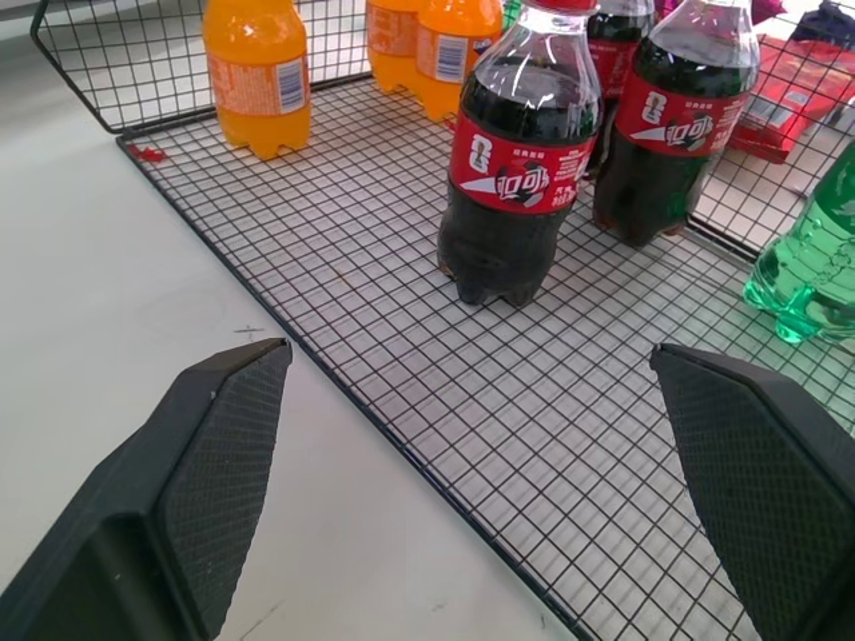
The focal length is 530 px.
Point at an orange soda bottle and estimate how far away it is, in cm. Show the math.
Position in the image: (258, 75)
Endpoints: (211, 81), (308, 75)
Span in the image = √((308 − 211)² + (81 − 75)²) = 97 px
Actual span ≈ 6.1 cm
Depth = focal length × actual span / span in the image = 530 × 6.1 / 97 = 33.3 cm
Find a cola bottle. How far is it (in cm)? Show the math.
Position in the image: (520, 159)
Endpoints: (452, 140), (587, 160)
Span in the image = √((587 − 452)² + (160 − 140)²) = 136 px
Actual span ≈ 6.1 cm
Depth = focal length × actual span / span in the image = 530 × 6.1 / 136 = 23.8 cm
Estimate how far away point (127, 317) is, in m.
0.256
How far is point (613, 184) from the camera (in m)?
0.315
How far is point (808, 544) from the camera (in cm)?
6.2
